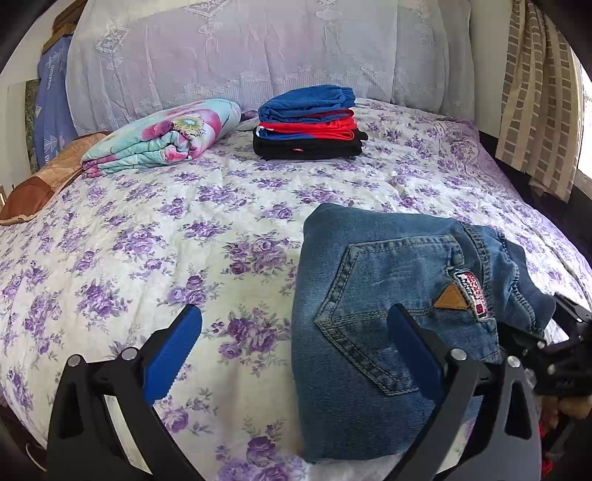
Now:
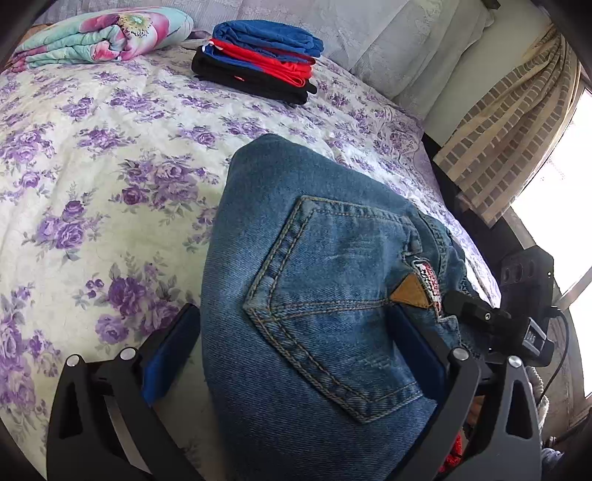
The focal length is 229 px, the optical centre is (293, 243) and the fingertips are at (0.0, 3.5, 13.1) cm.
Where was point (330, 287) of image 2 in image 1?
[374, 302]
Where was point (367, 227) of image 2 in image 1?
[405, 254]
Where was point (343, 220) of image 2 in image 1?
[384, 254]
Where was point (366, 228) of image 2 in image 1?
[404, 255]
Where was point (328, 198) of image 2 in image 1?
[370, 241]
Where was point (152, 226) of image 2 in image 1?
[256, 285]
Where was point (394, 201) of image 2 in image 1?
[433, 225]
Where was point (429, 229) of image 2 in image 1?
[472, 240]
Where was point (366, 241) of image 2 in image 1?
[405, 265]
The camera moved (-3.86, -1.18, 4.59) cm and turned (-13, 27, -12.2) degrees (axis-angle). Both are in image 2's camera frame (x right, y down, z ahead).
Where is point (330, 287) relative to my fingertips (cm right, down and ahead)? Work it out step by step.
Same point in image 1: (374, 302)
Lens distortion: small
Without the rotation = (374, 302) rotated by (13, -27, 12.2) degrees = (255, 250)
Disparity in x = 255 − 330 = -75 px
Pixels from centre = 255 − 293 = -38 px
Depth = (focal length × move right − pixels from centre × move ahead) ÷ disparity = (229 × (-3.86) − (-38) × 4.59) ÷ (-75) = (-883.94 − (-174.42)) ÷ (-75) = -709.52 ÷ (-75) = 9.5 cm
Right of the camera = (x − centre x) × depth ÷ focal length = (330 − 293) × 9.5 ÷ 229 = 1.5 cm
Down from the camera = (y − centre y) × depth ÷ focal length = (287 − 243) × 9.5 ÷ 229 = 1.8 cm
Offset = (right, down, depth) − fingertips = (1.5, 1.8, 9.5) − (0.0, 3.5, 13.1) = (1.5, -1.7, -3.6) cm
Is that point where the fingertips would close? no
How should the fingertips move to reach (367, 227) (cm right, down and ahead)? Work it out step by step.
Same point in image 1: (405, 254)
Lens distortion: small
Without the rotation = (405, 254) rotated by (13, -27, 12.2) degrees = (291, 213)
Disparity in x = 291 − 367 = -76 px
Pixels from centre = 291 − 293 = -2 px
Depth = (focal length × move right − pixels from centre × move ahead) ÷ disparity = (229 × (-3.86) − (-2) × 4.59) ÷ (-76) = (-883.94 − (-9.18)) ÷ (-76) = -874.76 ÷ (-76) = 11.5 cm
Right of the camera ≈ 3.9 cm
Down from the camera ≈ -0.8 cm
Offset = (right, down, depth) − fingertips = (3.9, -0.8, 11.5) − (0.0, 3.5, 13.1) = (3.9, -4.3, -1.6) cm
Is that point where the fingertips would close? no
